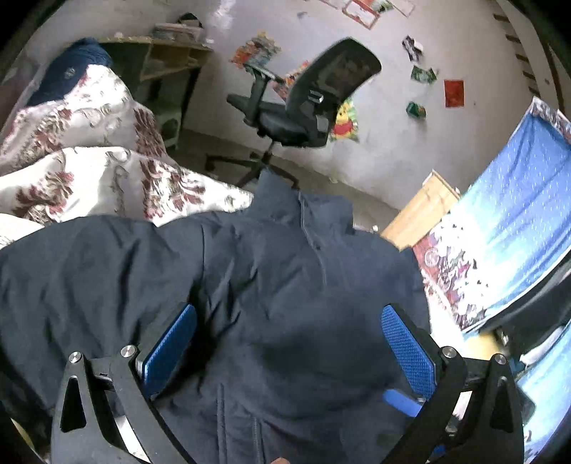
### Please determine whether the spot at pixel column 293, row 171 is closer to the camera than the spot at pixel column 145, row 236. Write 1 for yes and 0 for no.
0

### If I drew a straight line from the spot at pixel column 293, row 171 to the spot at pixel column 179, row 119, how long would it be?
I get 99.6cm.

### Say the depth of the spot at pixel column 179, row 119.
Its depth is about 112.0cm.

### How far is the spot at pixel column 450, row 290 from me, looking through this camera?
Its depth is about 88.2cm.

